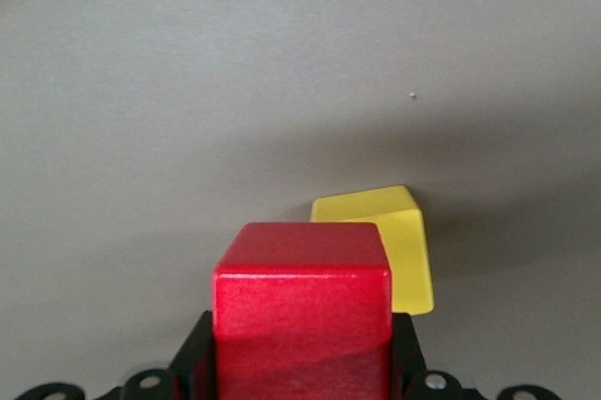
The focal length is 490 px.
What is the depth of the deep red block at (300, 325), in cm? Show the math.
Physical size ≈ 5.2 cm
Edges: (214, 326), (392, 324)
Size in pixels = √((392 - 214)² + (326 - 324)²) = 178 px
Depth = focal length · physical size / size in pixels = 490 · 5.2 / 178 = 14.3 cm
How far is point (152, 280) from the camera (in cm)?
26.6
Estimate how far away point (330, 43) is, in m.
0.247
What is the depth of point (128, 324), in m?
0.270
